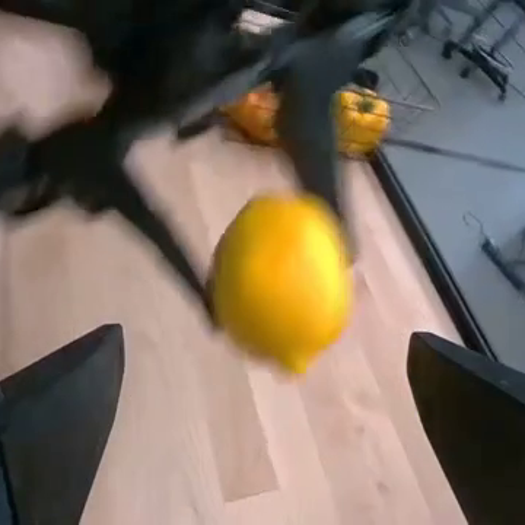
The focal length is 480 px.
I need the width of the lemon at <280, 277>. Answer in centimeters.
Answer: Around 4.7 cm, I'd say.
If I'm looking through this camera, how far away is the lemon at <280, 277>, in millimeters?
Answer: Somewhere near 149 mm.
